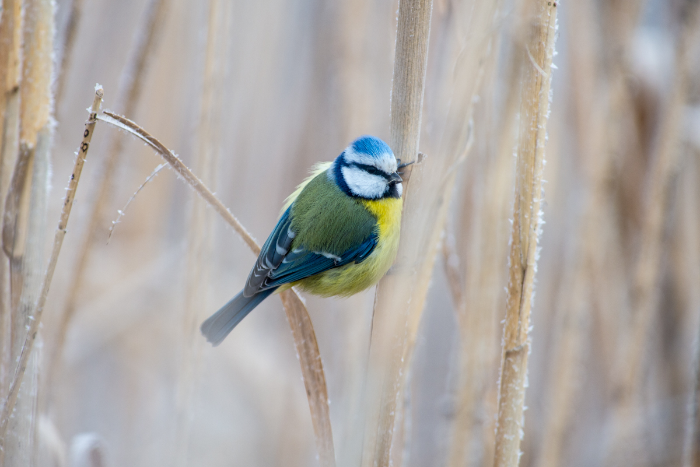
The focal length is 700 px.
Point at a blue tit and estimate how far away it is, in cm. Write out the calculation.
Pixel: (326, 234)
Edge pixels: (213, 343), (395, 165)
Span in the image = √((395 − 213)² + (343 − 165)²) = 255 px
Real span ≈ 10.8 cm
Distance from the camera = focal length × real span / span in the image = 700 × 10.8 / 255 = 29.6 cm
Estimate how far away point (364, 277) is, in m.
0.292
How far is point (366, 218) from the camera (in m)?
0.298
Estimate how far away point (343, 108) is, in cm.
36.4
